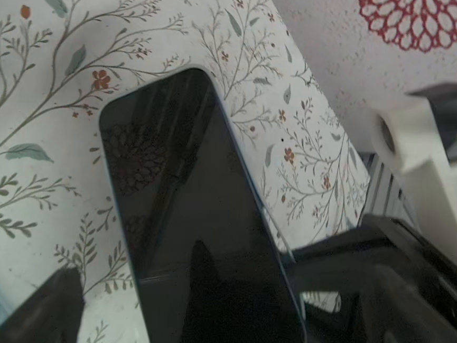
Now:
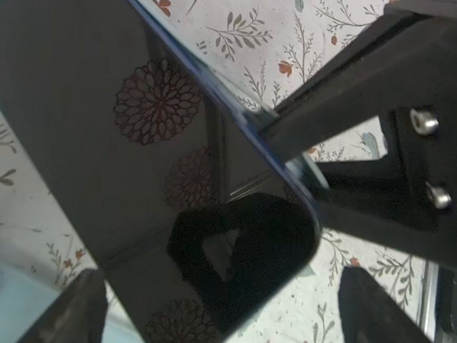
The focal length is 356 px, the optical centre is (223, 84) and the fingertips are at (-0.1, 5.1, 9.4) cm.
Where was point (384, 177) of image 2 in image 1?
[337, 328]
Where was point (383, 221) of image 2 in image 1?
out of view
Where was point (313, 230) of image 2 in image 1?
out of view
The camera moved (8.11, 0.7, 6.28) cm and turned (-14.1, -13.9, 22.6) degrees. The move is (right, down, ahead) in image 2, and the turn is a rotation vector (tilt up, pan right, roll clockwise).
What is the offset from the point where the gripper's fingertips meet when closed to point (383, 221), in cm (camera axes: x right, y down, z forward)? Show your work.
Match in image 1: out of view, so can't triangulate
Depth: about 10.6 cm
Right of the camera: about 4.8 cm
Down from the camera: about 3.8 cm
From the fingertips = (right, down, depth) - fingertips = (4.8, 3.8, 10.6) - (-0.1, 5.1, 9.4) = (4.9, -1.3, 1.2) cm
Between the fingers? no
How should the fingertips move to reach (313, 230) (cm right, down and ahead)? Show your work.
Match in image 1: out of view, so can't triangulate
Depth: about 10.5 cm
Right of the camera: about 2.7 cm
Down from the camera: about 4.0 cm
From the fingertips = (right, down, depth) - fingertips = (2.7, 4.0, 10.5) - (-0.1, 5.1, 9.4) = (2.8, -1.1, 1.1) cm
Between the fingers? maybe
